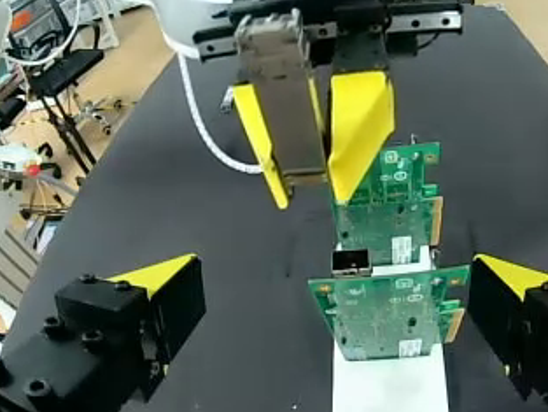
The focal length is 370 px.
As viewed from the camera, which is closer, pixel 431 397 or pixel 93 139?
pixel 431 397

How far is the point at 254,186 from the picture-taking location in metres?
0.409

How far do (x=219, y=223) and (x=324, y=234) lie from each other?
0.373 feet

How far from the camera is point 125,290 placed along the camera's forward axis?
8.0 cm

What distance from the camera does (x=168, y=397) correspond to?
0.275 metres

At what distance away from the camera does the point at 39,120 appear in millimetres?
2710

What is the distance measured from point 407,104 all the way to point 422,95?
0.092 feet

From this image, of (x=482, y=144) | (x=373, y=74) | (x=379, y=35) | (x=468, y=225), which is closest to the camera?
(x=373, y=74)

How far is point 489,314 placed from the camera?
0.280 ft

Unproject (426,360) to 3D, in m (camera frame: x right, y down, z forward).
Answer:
(0.101, 0.116, 0.234)

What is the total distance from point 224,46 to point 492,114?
1.130 feet

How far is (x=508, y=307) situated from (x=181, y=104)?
0.573 metres

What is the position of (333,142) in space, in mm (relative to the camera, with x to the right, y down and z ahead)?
(17, -18, 103)

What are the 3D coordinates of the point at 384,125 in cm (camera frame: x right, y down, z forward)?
(3.5, -2.6, 11.3)

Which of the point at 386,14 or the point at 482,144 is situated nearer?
the point at 386,14

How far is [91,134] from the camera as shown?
2.227 meters

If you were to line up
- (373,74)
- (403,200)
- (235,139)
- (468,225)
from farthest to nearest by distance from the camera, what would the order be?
(235,139) → (468,225) → (403,200) → (373,74)

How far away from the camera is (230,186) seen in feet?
1.374

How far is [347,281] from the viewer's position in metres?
0.142

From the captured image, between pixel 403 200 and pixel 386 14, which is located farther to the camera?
pixel 403 200

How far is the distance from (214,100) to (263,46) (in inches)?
19.81

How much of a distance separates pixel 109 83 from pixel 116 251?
2.782 m

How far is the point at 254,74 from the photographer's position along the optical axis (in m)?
0.081
